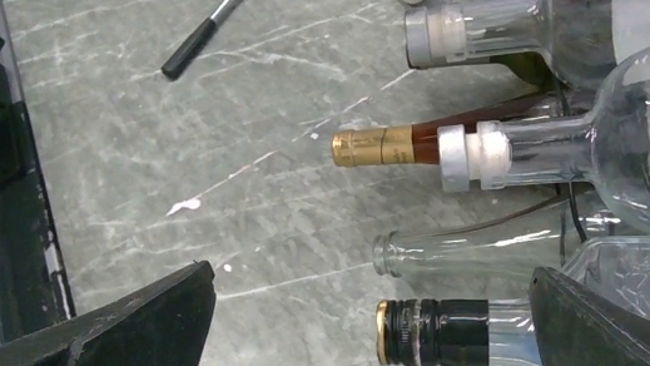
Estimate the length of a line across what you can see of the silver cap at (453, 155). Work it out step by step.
True span ≈ 3.2 cm
Edge pixels: (450, 127), (457, 192)
Span in the image = √((457 − 450)² + (192 − 127)²) = 65 px
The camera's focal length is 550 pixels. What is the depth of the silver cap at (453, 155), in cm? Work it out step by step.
Distance from the camera = focal length × true span ÷ span in the image = 550 × 3.2 ÷ 65 = 27.1 cm
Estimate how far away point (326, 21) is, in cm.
57.6
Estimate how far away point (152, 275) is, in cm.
46.5
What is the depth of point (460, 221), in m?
0.433
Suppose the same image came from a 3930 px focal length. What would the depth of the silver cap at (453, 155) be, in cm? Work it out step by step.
Distance from the camera = focal length × true span ÷ span in the image = 3930 × 3.2 ÷ 65 = 193.5 cm
